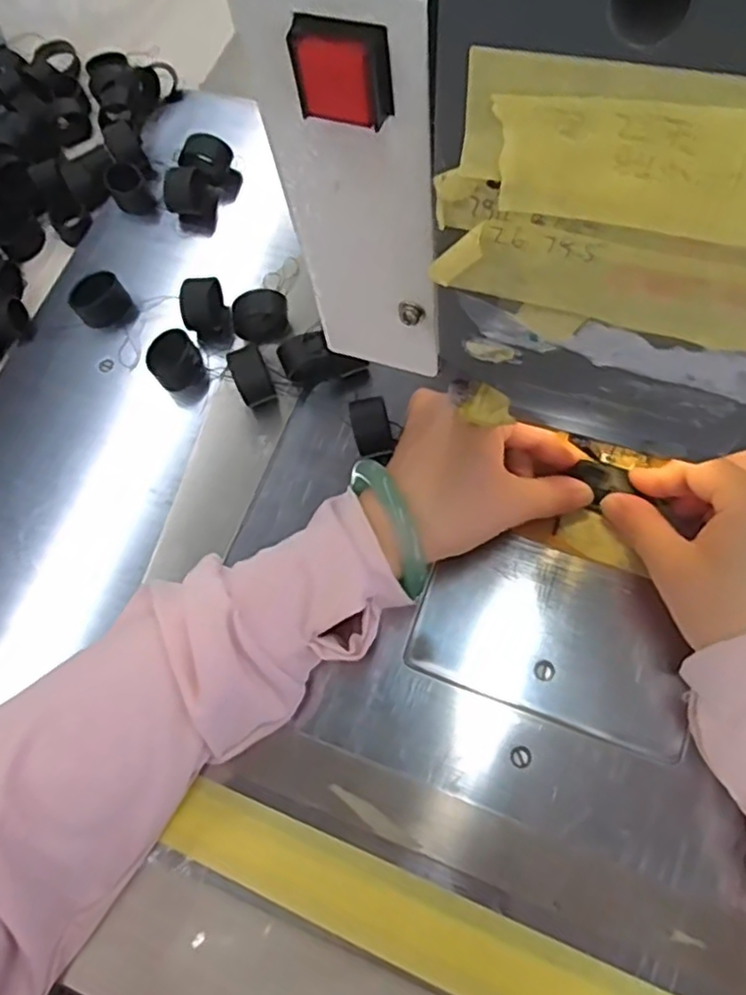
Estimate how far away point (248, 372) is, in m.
0.35
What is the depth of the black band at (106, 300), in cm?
40.9
